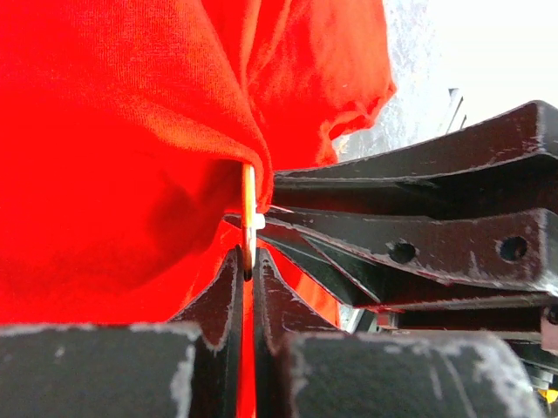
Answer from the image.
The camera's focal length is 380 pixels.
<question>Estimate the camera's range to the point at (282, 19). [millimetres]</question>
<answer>215 mm from the camera.</answer>
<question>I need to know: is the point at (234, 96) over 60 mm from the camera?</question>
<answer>yes</answer>
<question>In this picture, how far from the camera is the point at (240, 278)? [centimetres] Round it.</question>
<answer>Maybe 11 cm.</answer>
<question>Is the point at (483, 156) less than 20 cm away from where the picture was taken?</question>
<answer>yes</answer>
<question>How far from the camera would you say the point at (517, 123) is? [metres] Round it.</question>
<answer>It's roughly 0.12 m from the lens.</answer>
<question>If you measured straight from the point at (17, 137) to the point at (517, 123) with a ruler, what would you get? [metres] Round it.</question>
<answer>~0.16 m</answer>
